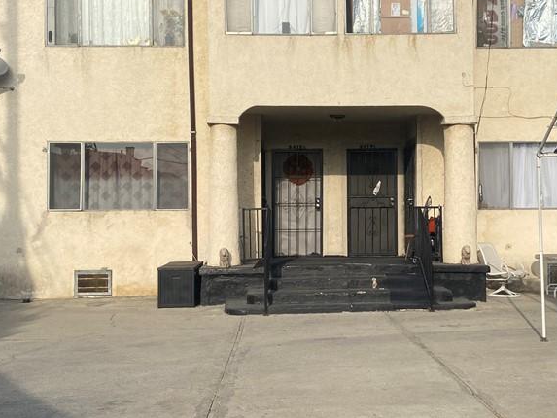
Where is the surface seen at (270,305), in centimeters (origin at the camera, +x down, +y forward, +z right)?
(141, 1038, -11)

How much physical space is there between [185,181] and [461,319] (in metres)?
5.41

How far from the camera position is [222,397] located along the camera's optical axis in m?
6.11

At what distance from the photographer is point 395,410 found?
5457mm

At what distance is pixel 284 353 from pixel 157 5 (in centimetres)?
733

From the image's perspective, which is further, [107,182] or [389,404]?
[107,182]

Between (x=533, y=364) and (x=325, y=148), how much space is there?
22.7ft

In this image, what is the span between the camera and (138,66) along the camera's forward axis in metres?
12.4

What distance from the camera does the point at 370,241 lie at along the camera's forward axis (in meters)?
13.0

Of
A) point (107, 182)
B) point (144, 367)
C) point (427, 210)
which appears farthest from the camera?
point (107, 182)

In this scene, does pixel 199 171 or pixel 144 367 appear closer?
pixel 144 367

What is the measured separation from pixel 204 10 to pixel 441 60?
424 centimetres

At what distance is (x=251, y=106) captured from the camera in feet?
36.6

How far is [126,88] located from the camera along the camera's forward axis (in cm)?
1246

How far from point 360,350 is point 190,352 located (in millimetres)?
1910

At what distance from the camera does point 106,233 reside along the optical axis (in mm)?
12467

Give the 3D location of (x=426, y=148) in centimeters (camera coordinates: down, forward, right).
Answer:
(-106, 1224, 257)

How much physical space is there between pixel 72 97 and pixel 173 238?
3.01 meters

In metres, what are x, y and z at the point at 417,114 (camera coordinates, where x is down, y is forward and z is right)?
(-1.61, 11.98, 2.37)

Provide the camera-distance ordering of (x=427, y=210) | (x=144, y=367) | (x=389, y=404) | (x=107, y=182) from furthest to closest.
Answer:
(x=107, y=182) > (x=427, y=210) > (x=144, y=367) > (x=389, y=404)

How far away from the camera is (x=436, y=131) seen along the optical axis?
12.2 meters

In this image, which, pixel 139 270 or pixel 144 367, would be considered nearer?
pixel 144 367

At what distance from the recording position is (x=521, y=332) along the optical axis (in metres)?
8.55
